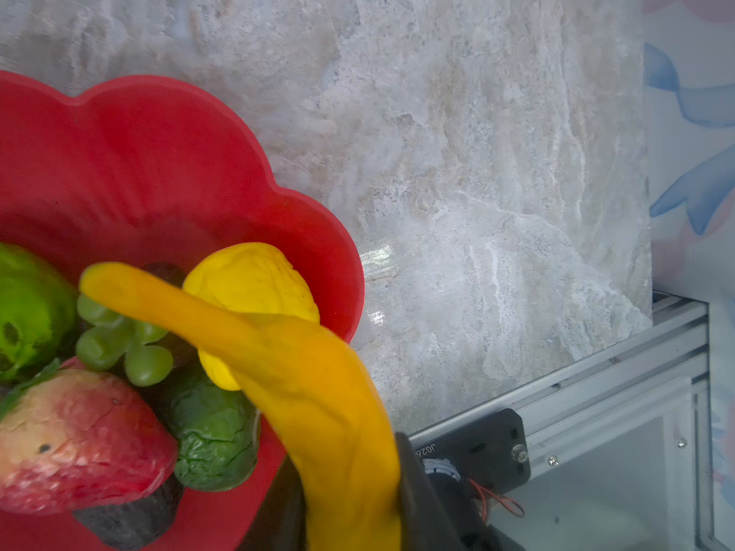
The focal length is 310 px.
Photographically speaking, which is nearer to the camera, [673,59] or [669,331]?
[673,59]

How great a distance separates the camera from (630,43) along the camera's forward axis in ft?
0.786

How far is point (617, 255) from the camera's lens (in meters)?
0.275

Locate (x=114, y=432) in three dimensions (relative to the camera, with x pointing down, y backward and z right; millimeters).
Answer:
(60, -122, -104)

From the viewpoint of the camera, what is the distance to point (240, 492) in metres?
0.190

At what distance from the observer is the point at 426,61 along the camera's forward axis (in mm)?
205

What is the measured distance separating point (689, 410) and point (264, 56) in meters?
0.485

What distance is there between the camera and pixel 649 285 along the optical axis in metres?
0.290

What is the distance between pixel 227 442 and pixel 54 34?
221 mm

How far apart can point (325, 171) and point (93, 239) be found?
143mm

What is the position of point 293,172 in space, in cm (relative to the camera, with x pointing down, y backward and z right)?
(-6.1, -19.6, -4.8)

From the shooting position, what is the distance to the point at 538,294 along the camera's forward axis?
0.263 metres

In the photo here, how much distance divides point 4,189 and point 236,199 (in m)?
0.107

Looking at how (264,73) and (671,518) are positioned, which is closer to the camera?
(264,73)

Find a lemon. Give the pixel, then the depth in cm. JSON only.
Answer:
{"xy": [250, 281], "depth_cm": 14.6}

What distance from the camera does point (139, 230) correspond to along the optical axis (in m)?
0.178

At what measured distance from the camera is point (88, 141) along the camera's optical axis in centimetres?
13.9

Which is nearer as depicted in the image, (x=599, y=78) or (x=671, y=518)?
(x=599, y=78)

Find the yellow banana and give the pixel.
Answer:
(313,381)
